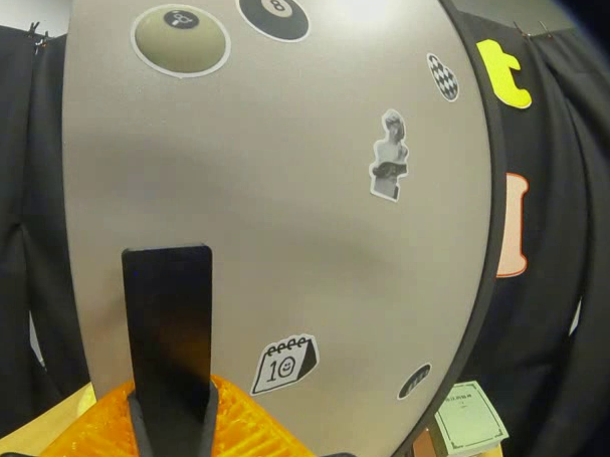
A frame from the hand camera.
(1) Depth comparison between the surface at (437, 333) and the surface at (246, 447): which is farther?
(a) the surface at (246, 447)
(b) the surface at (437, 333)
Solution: (b) the surface at (437, 333)
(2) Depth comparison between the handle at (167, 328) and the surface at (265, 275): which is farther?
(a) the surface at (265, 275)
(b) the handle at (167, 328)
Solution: (a) the surface at (265, 275)
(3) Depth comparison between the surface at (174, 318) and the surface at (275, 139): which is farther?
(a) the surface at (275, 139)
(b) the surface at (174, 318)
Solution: (a) the surface at (275, 139)
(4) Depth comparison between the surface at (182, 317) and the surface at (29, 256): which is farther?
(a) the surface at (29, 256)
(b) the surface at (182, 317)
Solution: (a) the surface at (29, 256)
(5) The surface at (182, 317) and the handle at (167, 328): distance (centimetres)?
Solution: 0.7 cm
